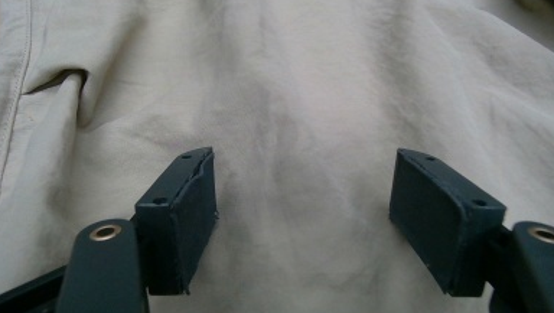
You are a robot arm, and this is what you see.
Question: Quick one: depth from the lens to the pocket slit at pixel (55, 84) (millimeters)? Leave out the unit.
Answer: 138

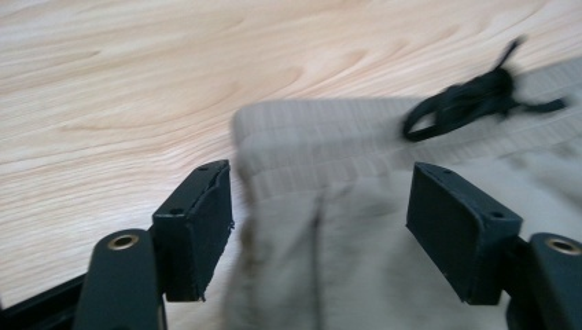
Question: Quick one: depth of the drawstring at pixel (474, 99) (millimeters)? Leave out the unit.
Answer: 155

